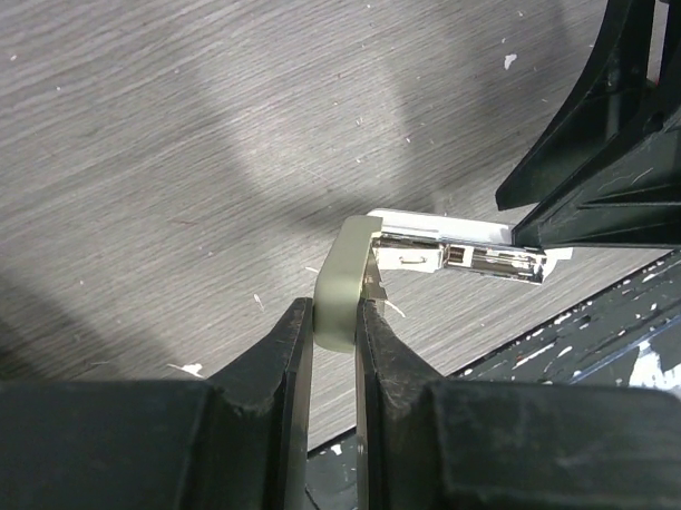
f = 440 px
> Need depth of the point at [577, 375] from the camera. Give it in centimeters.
36.0
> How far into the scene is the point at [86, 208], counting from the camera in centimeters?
23.5
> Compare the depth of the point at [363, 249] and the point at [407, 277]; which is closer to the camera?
point at [363, 249]
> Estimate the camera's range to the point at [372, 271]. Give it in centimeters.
16.7
